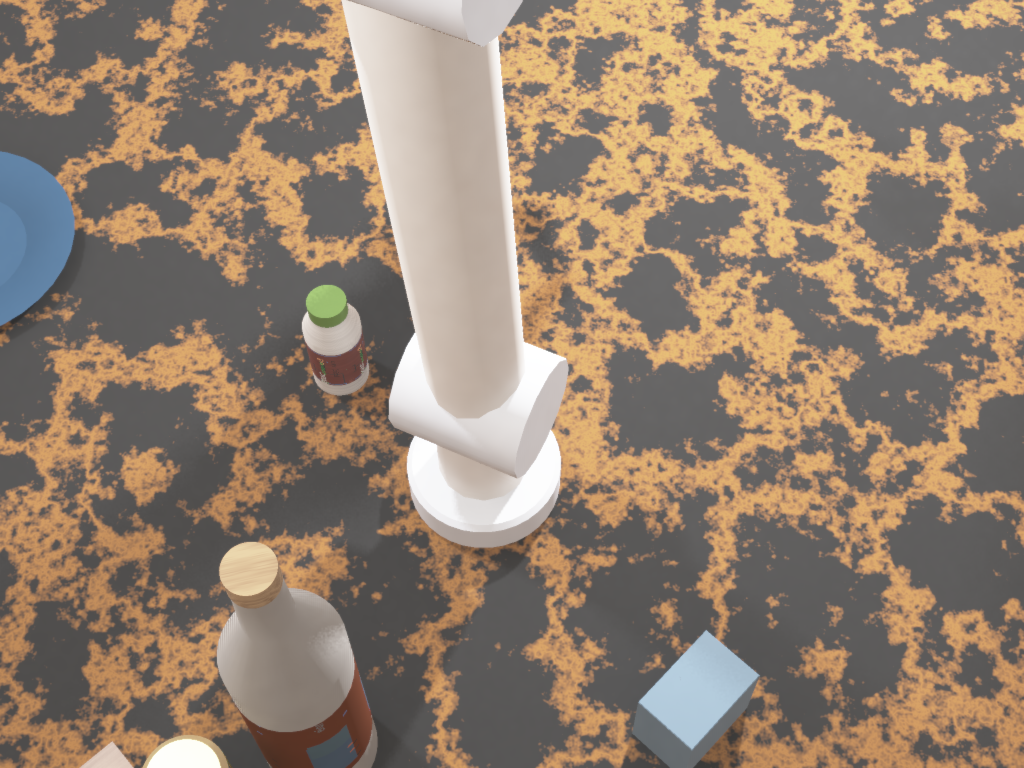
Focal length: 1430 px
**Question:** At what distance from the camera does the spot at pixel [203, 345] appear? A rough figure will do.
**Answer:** 116 cm

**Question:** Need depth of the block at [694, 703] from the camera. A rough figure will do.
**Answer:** 93 cm

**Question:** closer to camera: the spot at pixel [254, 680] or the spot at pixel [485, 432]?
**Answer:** The spot at pixel [254, 680]

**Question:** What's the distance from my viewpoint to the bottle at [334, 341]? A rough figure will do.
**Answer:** 107 cm

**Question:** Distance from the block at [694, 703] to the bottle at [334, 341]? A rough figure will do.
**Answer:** 38 cm

